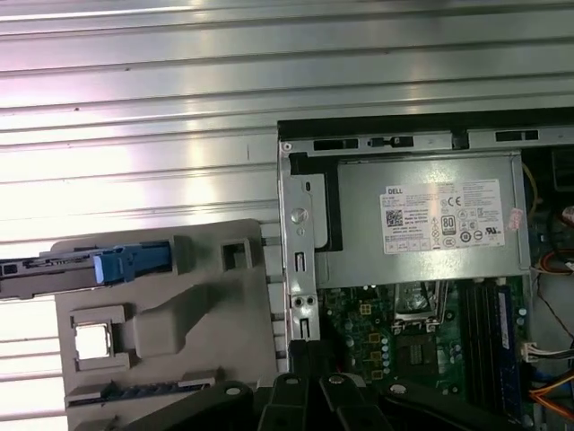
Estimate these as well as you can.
the spot at pixel (507,135) observed depth - 21.6 cm
the spot at pixel (273,372) depth - 36.7 cm
range to the spot at pixel (494,56) - 39.4 cm
camera-to-spot at pixel (556,331) distance - 37.5 cm
the spot at pixel (45,412) distance to camera - 36.7 cm
